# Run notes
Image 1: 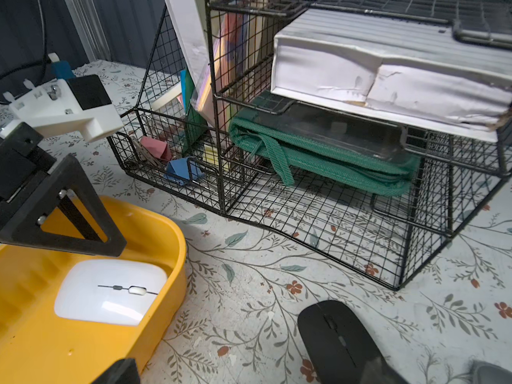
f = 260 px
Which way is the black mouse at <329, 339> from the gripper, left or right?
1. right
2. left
1
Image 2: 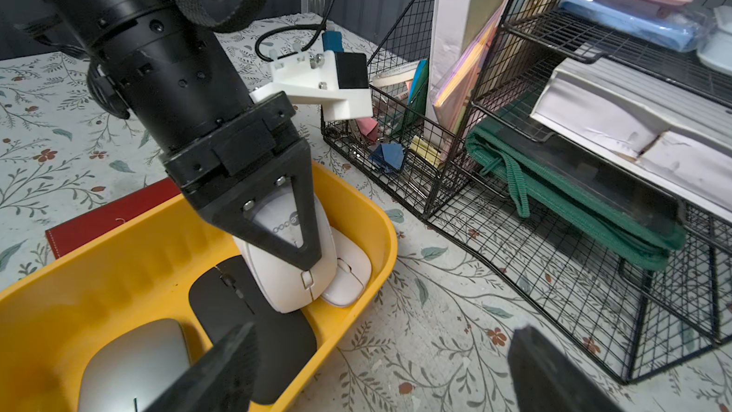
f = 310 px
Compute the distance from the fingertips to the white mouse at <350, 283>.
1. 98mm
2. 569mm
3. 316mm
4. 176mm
4
